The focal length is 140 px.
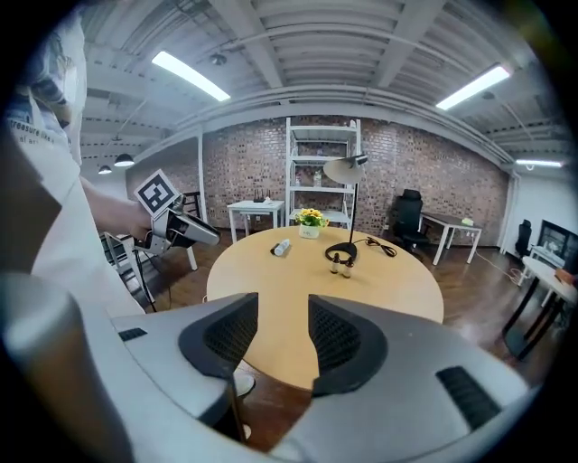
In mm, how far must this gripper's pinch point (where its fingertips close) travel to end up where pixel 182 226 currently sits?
242

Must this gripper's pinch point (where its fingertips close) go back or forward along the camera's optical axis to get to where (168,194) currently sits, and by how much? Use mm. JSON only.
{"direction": "forward", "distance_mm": 91}

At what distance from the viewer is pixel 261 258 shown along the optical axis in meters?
0.610

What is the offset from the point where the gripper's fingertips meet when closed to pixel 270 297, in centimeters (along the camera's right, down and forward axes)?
(-4.1, 16.4, 28.0)

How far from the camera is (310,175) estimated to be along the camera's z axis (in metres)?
2.432

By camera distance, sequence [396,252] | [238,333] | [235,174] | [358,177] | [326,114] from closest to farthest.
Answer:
[238,333] → [358,177] → [396,252] → [326,114] → [235,174]

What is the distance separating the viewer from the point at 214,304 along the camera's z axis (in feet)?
0.266

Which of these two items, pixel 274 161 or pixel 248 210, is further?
pixel 274 161

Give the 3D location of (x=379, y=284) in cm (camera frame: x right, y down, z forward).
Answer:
(33.8, 21.0, 41.1)

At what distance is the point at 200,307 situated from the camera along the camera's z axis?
7.4 centimetres

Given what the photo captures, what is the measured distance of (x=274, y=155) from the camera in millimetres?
2494

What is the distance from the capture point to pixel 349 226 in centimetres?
194.9

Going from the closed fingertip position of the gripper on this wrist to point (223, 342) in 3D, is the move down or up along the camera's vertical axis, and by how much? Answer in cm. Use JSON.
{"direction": "down", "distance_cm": 2.0}

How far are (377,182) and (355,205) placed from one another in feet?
7.183

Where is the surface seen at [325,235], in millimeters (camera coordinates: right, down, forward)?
(264, 62, 884)

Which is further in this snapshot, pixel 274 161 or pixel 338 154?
pixel 274 161

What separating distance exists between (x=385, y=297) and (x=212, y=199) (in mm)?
3590

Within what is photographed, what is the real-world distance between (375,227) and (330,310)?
2899 mm

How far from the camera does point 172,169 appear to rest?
311.8cm

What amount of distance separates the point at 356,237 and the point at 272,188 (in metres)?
2.159

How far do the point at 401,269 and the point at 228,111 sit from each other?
3.510 meters

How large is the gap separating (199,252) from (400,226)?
3.438m

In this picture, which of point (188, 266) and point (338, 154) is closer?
point (188, 266)

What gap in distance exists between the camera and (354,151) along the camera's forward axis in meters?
2.114

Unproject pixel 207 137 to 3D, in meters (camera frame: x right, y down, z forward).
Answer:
(-1.907, -2.163, 2.668)

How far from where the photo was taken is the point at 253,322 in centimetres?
9.9

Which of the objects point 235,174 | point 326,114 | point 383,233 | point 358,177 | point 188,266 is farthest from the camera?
point 235,174
